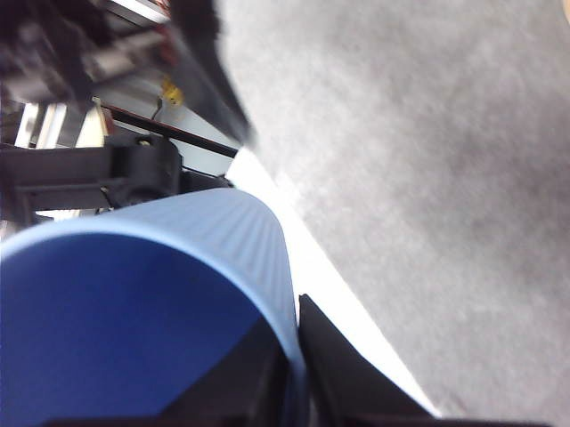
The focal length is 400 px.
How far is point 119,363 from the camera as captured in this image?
13.4cm

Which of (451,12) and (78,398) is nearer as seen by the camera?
(78,398)

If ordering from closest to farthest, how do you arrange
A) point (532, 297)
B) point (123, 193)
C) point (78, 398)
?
point (78, 398) → point (532, 297) → point (123, 193)

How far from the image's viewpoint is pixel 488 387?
224 mm

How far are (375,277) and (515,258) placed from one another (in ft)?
0.323

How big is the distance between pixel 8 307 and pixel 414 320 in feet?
0.756

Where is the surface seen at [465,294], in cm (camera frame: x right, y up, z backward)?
(10.4, -5.0, -24.5)

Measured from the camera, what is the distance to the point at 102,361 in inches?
5.09

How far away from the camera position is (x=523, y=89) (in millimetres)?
243

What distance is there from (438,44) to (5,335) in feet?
1.009

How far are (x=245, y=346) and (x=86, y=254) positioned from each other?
6.5cm

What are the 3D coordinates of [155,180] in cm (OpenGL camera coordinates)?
(-13.7, 3.2, -40.3)

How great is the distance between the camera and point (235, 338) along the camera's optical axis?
0.525 feet

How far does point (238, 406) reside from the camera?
6.9 centimetres

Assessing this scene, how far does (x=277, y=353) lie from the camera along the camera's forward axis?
8.9cm

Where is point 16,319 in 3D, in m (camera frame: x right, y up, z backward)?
(-0.072, -0.028, -0.105)

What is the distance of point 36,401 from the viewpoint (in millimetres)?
110

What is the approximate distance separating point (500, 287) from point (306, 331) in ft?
0.573

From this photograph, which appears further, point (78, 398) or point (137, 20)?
point (137, 20)

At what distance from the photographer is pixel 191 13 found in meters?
0.210

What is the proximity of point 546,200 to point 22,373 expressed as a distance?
9.61 inches

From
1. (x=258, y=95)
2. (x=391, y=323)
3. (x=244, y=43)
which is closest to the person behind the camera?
(x=391, y=323)

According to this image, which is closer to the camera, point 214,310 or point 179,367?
point 179,367
